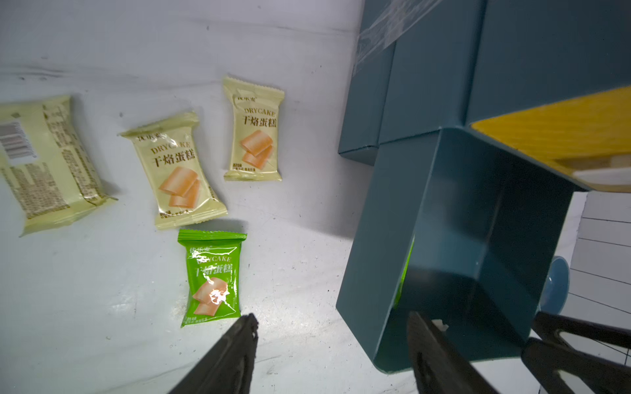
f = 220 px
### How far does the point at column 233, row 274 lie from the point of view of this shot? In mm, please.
213 millimeters

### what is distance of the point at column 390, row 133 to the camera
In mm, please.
161 millimeters

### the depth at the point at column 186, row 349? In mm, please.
208 millimeters

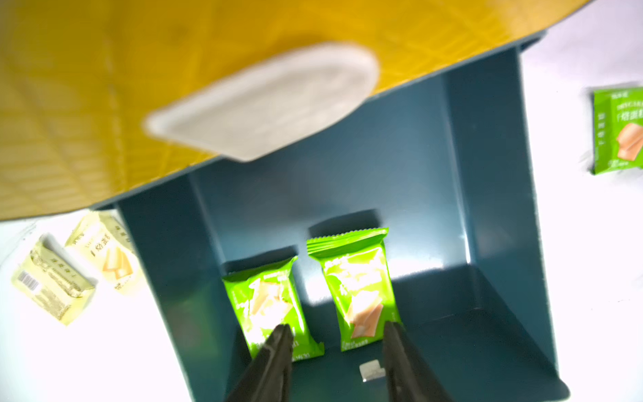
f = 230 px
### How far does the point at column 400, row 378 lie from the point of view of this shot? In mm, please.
78 millimeters

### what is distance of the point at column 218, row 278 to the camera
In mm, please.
202 millimeters

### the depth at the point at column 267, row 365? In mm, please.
73 millimeters

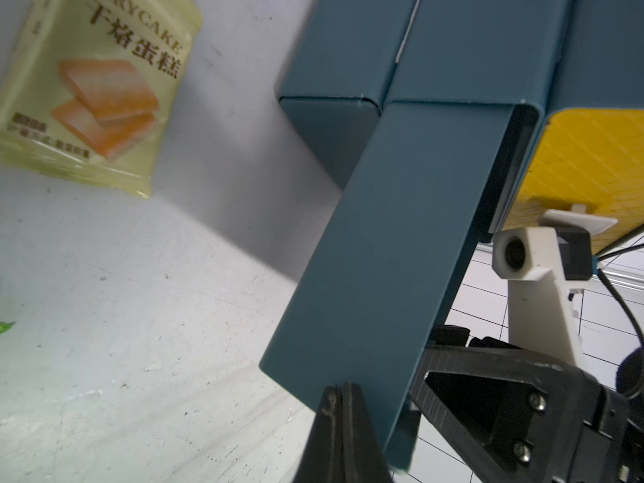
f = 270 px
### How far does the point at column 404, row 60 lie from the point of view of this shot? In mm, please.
138 millimeters

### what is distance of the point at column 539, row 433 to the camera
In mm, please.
120 millimeters

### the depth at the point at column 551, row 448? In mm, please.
115 millimeters

